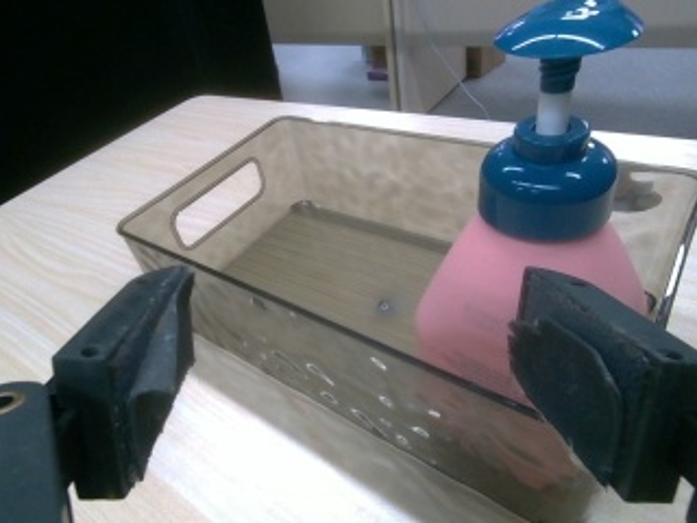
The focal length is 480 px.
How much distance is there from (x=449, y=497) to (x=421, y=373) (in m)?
0.076

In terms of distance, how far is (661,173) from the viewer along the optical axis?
0.758 feet

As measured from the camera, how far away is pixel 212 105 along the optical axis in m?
0.617

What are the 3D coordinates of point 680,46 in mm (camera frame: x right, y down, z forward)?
(868, -564, 1314)

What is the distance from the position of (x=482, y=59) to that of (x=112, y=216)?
2.036 m

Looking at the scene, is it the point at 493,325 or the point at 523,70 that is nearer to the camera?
the point at 493,325

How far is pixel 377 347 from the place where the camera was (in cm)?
17.2

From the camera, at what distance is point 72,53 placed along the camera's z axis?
3.351 feet

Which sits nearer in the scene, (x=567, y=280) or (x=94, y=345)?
(x=94, y=345)

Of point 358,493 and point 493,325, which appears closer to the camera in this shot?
point 493,325

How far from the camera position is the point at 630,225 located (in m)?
0.252

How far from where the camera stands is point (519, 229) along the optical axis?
0.143 meters

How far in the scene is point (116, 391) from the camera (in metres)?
0.064

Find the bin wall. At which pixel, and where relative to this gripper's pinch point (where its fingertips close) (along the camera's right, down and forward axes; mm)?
(284, 327), offset (-28, 23, 96)

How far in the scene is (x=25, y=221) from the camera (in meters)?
0.450

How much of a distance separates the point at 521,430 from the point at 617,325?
91mm

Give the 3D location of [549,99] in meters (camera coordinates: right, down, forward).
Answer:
(0.053, -0.043, 0.130)

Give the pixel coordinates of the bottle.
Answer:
[517,266]
